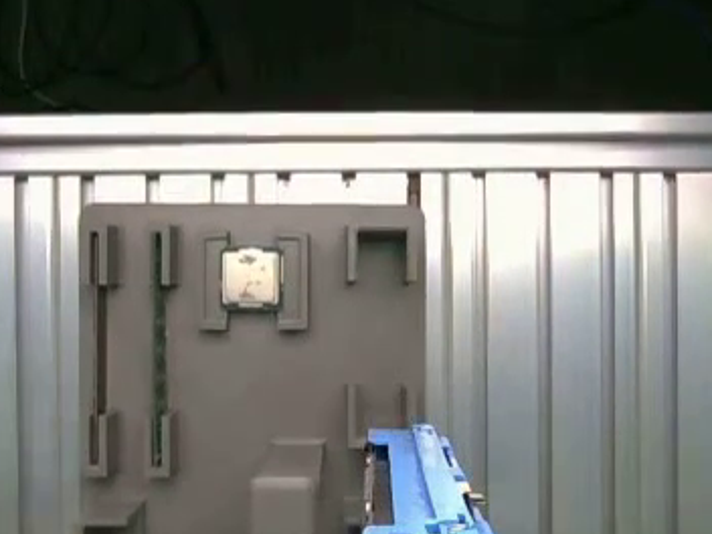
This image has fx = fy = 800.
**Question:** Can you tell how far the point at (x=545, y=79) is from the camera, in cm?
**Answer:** 134.5 cm

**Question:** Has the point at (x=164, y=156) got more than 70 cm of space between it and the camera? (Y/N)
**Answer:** N

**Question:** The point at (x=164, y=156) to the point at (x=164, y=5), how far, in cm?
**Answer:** 95.0 cm

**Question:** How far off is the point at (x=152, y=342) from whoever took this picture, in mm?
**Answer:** 473 mm

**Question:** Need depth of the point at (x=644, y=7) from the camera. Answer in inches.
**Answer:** 53.0 in

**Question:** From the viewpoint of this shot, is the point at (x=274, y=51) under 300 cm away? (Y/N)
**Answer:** Y

